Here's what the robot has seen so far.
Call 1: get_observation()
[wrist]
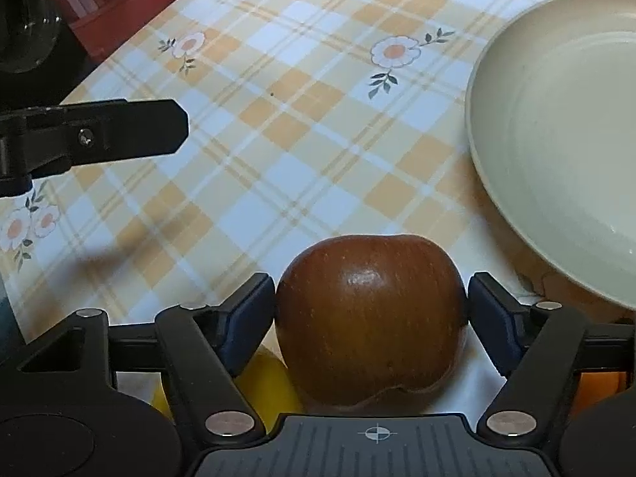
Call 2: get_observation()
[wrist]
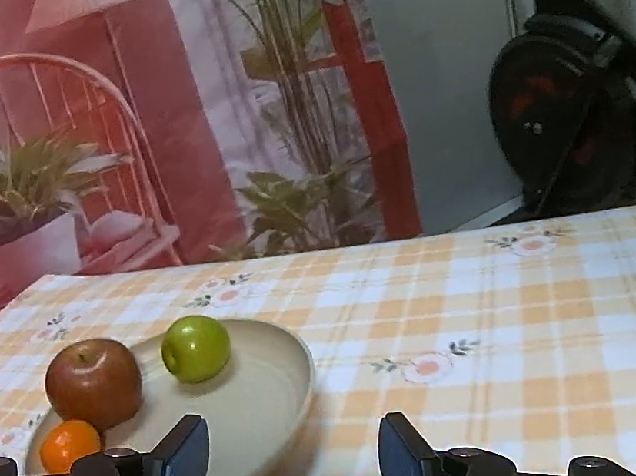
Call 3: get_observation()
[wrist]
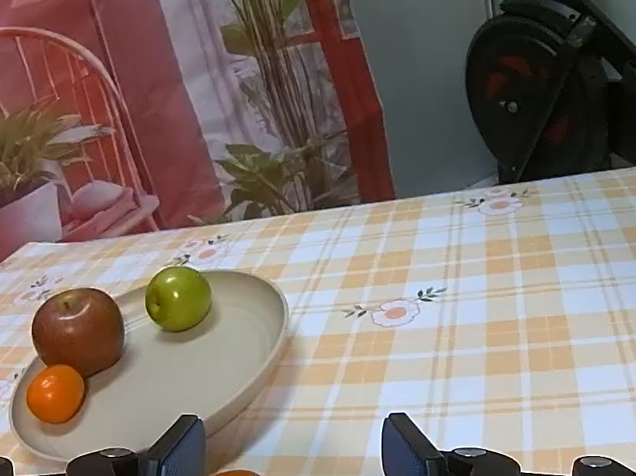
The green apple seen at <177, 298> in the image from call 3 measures 1.9 inches across.
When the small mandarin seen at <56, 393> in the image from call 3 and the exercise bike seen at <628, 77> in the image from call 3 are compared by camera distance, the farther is the exercise bike.
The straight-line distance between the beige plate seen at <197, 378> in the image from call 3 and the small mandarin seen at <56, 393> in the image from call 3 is 3.6 inches.
